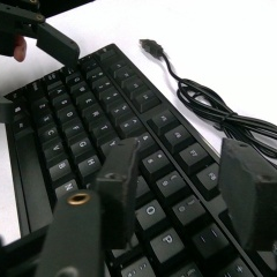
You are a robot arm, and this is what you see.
(1) For my depth test, please say which of the keyboard at (77, 121) and the point at (119, 199) is the farther object.
Solution: The keyboard at (77, 121)
(2) If you measured from the camera, would the point at (228, 224) or the point at (123, 207) be closer?
Solution: The point at (123, 207)
(3) Work out how far the point at (228, 224) is from the keyboard at (77, 121). Report lengths in centimetres.
Solution: Roughly 13.4 cm
(4) Estimate the camera's range to the point at (220, 209). Report lengths in centimetres.
Solution: Roughly 13.2 cm
